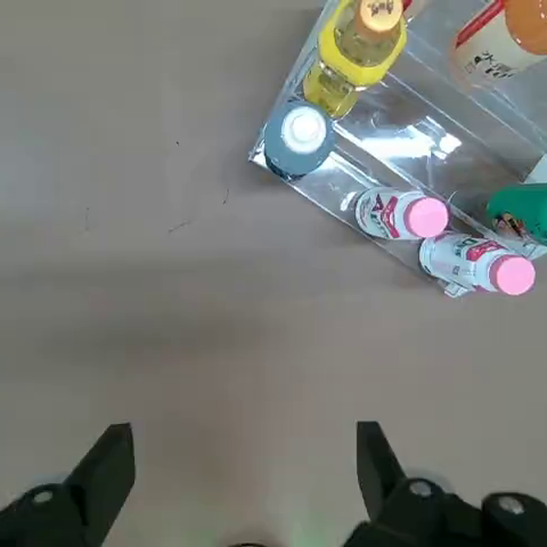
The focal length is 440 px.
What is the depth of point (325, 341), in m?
0.654
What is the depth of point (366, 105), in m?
0.543
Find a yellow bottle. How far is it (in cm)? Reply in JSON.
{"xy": [364, 37], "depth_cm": 30.6}
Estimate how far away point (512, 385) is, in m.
0.671
